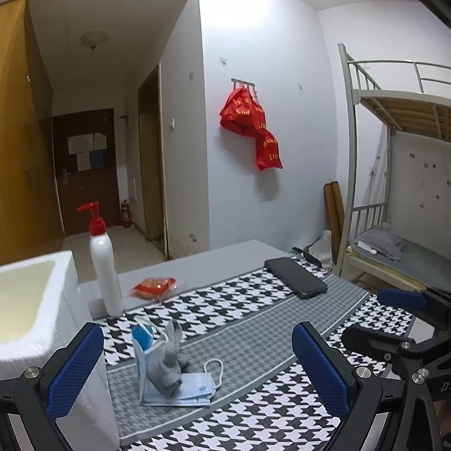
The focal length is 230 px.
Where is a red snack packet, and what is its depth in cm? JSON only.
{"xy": [155, 287], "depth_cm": 43.5}
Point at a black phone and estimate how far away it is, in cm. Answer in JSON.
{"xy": [301, 277], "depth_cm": 46.1}
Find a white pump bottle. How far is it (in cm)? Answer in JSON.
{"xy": [105, 266], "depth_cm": 34.5}
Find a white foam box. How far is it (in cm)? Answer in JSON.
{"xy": [10, 333], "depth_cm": 22.5}
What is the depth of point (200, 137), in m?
1.332
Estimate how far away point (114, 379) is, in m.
0.259
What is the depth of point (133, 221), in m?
3.698
